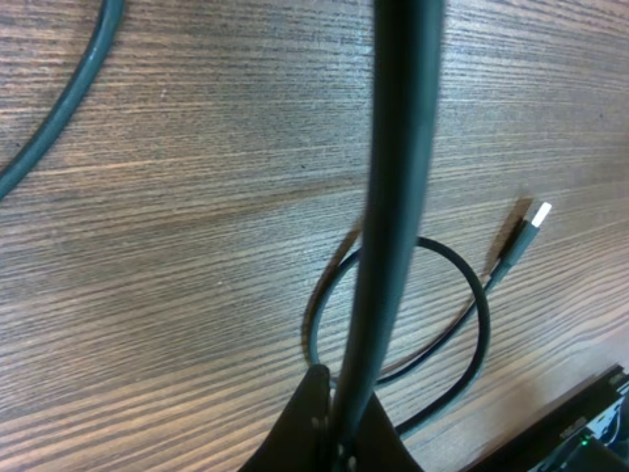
The distance between the lens and the surface at <606, 405> is 432 mm.
In the real scene, the surface at <278, 206> and the surface at <574, 81> are separated by 160 mm, point to point.
Between the surface at <330, 92> and the surface at <606, 405>, the distance is 484 mm.
In the depth comparison of the surface at <554, 78> and the surface at <205, 213>, the closer one is the surface at <205, 213>.
Of the surface at <564, 125> and the surface at <278, 206>, the more distant from the viewpoint is the surface at <564, 125>.
By my estimate, the surface at <330, 92> is 134 mm from the camera.
Looking through the camera, the surface at <574, 81> is about 196 mm away.
The vector from the surface at <205, 213> to the surface at <554, 78> has a length of 167 mm.
